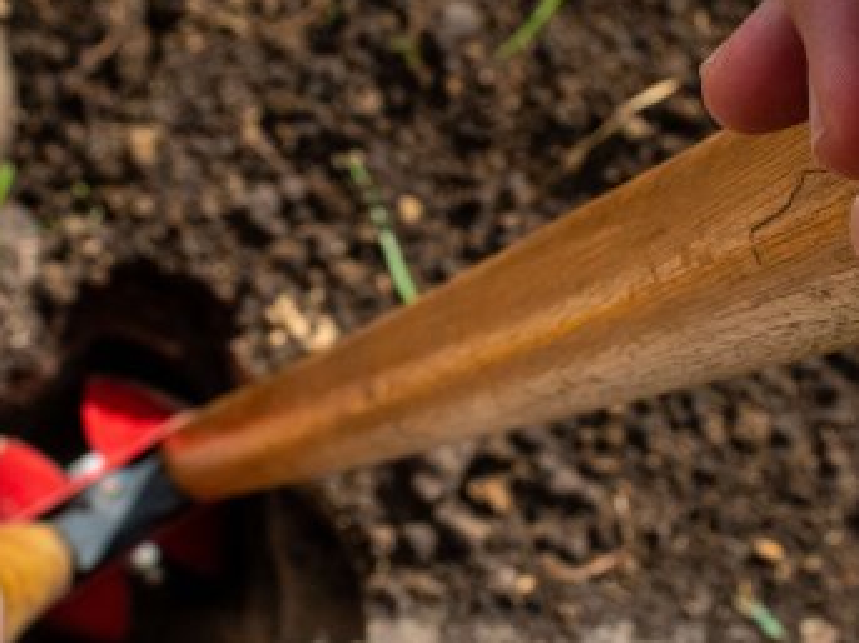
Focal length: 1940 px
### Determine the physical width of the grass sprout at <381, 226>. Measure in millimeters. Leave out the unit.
6

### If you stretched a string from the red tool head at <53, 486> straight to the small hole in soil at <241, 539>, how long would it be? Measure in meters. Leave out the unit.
0.065

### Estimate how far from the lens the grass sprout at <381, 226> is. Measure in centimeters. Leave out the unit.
52.4

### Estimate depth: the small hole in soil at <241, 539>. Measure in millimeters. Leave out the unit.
588

